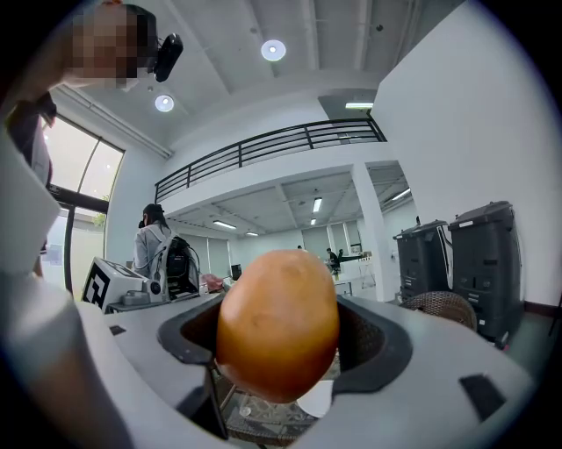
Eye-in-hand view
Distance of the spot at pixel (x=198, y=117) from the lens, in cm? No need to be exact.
277
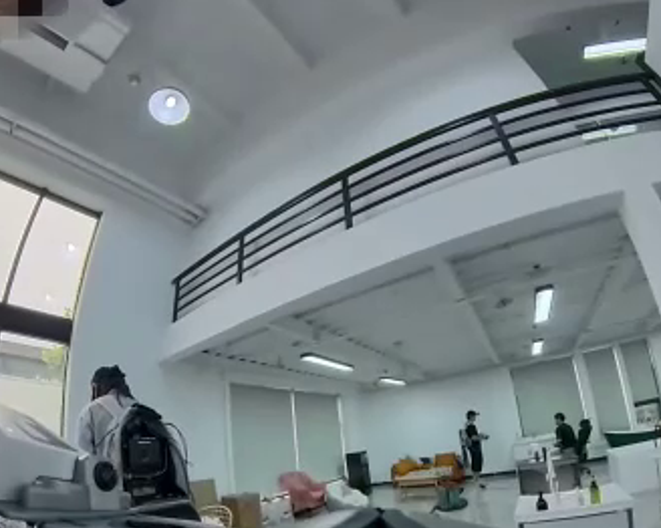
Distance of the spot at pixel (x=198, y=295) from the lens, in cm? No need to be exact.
378
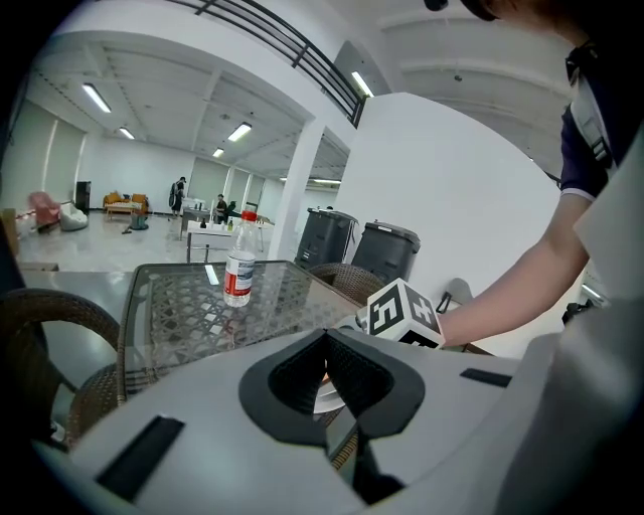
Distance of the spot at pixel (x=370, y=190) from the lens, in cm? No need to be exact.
213
